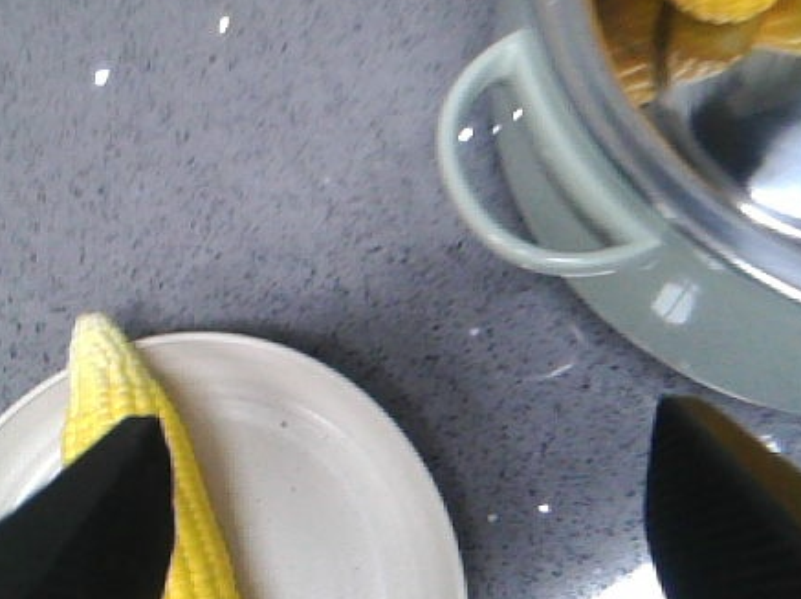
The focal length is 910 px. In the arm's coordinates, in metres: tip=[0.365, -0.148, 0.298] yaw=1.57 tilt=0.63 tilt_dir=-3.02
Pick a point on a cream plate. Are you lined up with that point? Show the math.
Cream plate: at (329, 506)
Going straight down, the gripper lands at: (447, 471)
Error right in the picture ≈ -0.044 m
Error up in the picture ≈ -0.013 m
Picture right, in the arm's axes = (cos(yaw), sin(yaw)) = (cos(1.57), sin(1.57)) = (0.001, 1.000)
Picture up, in the arm's axes = (-sin(yaw), cos(yaw)) = (-1.000, 0.001)
Move = error right * picture right + error up * picture up = -0.044 * (0.001, 1.000) + (-0.013) * (-1.000, 0.001) = (0.013, -0.044) m
New position = tip + move = (0.365, -0.148) + (0.013, -0.044) = (0.378, -0.192) m
Distance to move = sqrt(0.013^2 + (-0.044)^2) = 0.046 m
Lined up (within 0.02 m)? 0.046 >= 0.02, so no
